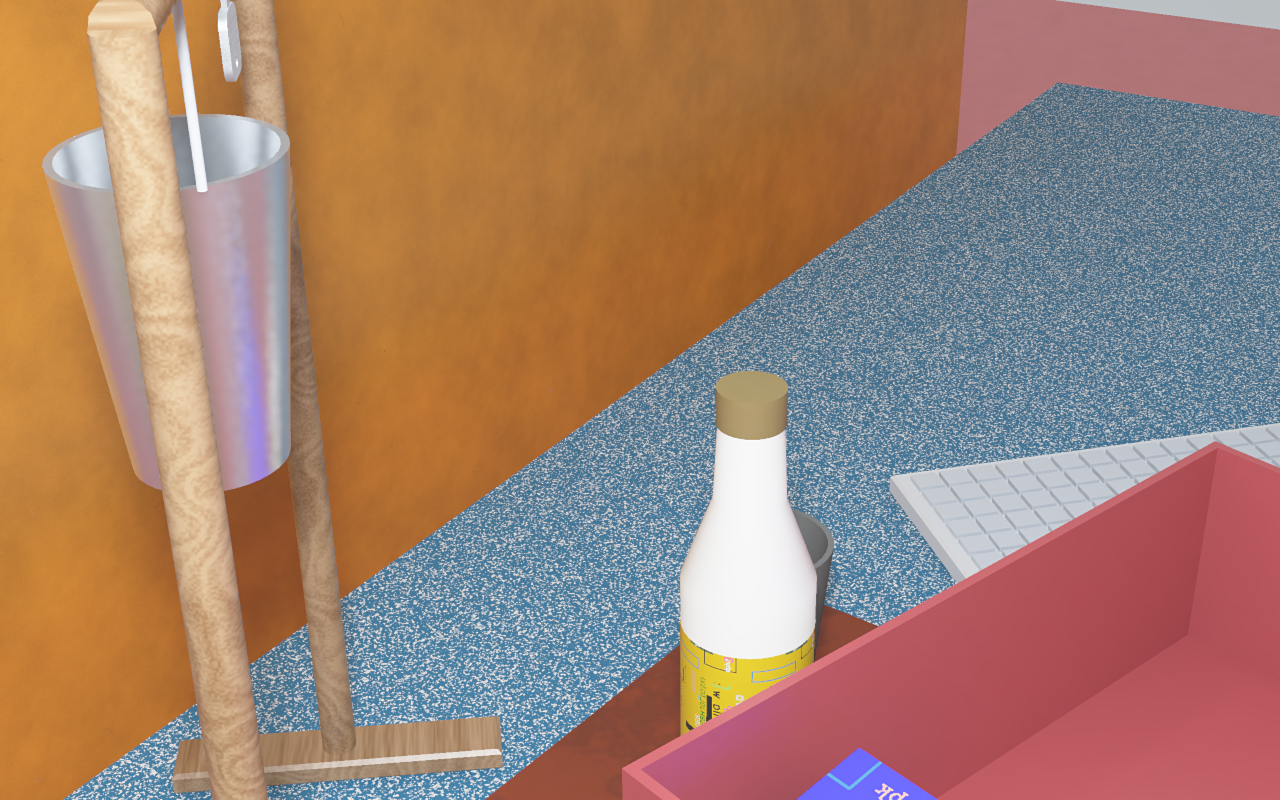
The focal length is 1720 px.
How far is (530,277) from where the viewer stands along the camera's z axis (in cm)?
128.4

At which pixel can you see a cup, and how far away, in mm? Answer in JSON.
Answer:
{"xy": [224, 278], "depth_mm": 549}

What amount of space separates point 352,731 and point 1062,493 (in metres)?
0.462

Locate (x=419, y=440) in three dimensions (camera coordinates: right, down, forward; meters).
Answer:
(-0.156, 0.029, 1.214)

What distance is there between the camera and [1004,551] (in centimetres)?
99.4

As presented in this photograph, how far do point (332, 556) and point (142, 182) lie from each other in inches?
15.38

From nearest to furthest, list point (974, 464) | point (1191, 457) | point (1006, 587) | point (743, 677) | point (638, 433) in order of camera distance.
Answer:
point (743, 677) < point (1006, 587) < point (1191, 457) < point (974, 464) < point (638, 433)

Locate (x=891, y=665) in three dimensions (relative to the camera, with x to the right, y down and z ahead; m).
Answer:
(0.111, 0.117, 0.758)

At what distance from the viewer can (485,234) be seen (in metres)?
1.222

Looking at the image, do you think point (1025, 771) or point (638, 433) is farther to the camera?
point (638, 433)

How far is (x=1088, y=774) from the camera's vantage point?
0.840 m

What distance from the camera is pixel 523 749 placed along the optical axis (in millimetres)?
867

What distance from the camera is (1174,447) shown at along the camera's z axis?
1.101 metres

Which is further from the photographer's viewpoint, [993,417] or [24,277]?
[993,417]

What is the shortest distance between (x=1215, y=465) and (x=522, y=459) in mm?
590

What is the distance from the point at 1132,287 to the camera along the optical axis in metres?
1.367

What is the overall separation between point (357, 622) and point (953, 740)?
1.134 feet

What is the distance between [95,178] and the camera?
58.1 cm
